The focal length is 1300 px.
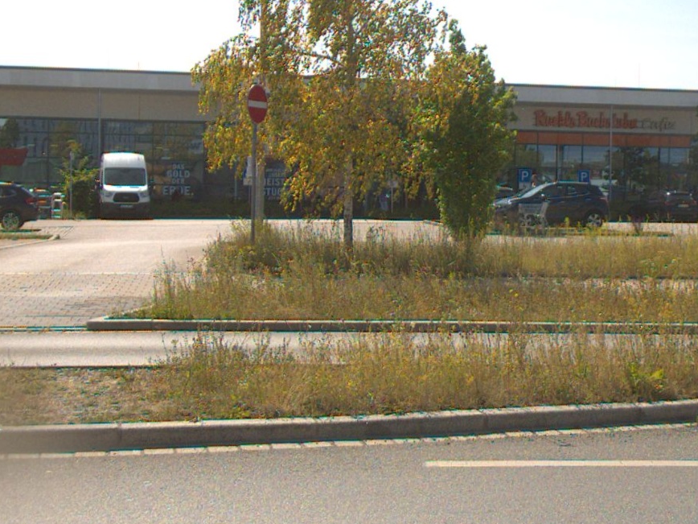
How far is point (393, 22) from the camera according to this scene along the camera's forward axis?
21341 mm

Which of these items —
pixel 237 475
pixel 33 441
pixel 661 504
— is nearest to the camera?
pixel 661 504

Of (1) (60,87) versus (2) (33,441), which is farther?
(1) (60,87)

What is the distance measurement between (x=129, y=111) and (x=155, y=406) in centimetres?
5969

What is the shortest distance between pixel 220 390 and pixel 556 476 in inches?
99.3

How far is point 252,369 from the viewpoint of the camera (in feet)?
28.5

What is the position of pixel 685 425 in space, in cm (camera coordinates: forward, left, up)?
(806, -211, -98)

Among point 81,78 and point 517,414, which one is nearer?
point 517,414

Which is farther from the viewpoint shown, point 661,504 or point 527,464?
point 527,464

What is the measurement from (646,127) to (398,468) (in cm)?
6648

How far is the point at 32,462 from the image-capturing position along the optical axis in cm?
702

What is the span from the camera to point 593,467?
690 cm

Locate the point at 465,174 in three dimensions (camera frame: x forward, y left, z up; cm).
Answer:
(2754, -247, 177)

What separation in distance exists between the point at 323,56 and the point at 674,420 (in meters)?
15.2

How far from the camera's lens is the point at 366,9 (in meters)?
21.6

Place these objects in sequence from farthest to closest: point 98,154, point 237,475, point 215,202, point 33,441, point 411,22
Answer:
point 98,154 > point 215,202 > point 411,22 > point 33,441 > point 237,475

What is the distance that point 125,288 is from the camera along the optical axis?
17.5m

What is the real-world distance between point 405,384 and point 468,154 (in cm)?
1965

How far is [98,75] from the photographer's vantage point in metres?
61.5

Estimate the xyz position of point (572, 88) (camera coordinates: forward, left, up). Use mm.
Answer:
(65338, -11408, 8373)

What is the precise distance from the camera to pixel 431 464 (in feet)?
22.6

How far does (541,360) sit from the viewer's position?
9.25 metres

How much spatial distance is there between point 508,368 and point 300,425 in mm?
1736
